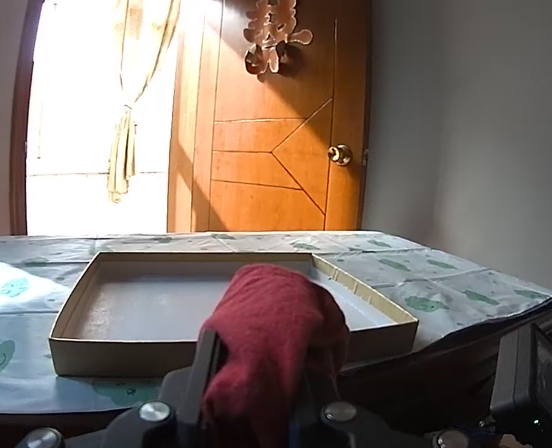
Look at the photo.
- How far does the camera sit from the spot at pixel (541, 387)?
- 16.1 cm
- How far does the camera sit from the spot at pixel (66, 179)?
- 253.2 cm
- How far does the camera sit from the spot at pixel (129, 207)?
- 299.1 cm
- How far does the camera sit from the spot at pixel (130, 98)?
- 279.2 cm
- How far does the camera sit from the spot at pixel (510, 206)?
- 82.3 cm
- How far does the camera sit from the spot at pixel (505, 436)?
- 15.4 cm
